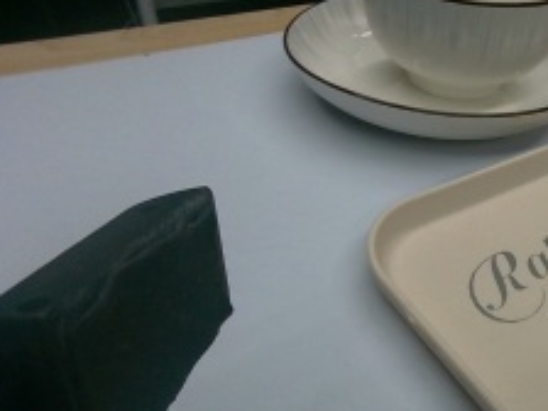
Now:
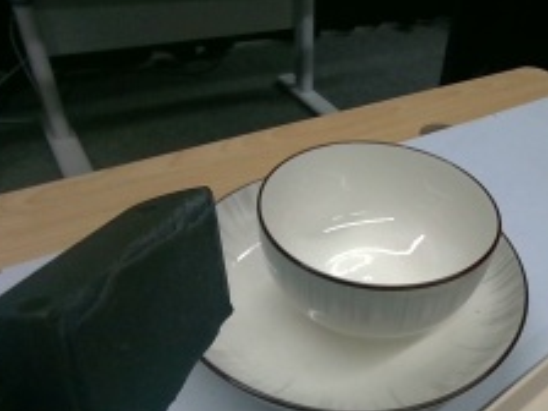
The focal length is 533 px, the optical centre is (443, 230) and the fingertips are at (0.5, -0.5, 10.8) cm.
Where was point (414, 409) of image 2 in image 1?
[493, 115]
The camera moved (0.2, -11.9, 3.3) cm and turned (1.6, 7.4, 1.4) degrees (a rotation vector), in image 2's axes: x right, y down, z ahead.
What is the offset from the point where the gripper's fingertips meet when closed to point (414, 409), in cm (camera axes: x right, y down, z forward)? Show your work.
In image 1: (493, 115)
Lens distortion: small
With the camera's turn undone = (493, 115) rotated by (-1.6, -7.4, -1.4) degrees = (421, 131)
Parallax in y = 131 - 409 = -278 px
Pixels from centre = 131 - 230 = -99 px
Depth = (focal length * move down - pixels from centre * move ahead) / parallax = (533 * (-11.9) - (-99) * 3.3) / (-278) = (-6342.7 - (-326.7)) / (-278) = -6016 / (-278) = 21.6 cm
Right of the camera = (x - centre x) * depth / focal length = (414 - 443) * 21.6 / 533 = -1.2 cm
Down from the camera = (y - centre y) * depth / focal length = (409 - 230) * 21.6 / 533 = 7.3 cm
Offset = (right, down, depth) - fingertips = (-1.2, 7.3, 21.6) - (0.5, -0.5, 10.8) = (-1.7, 7.8, 10.8) cm
Between the fingers? no
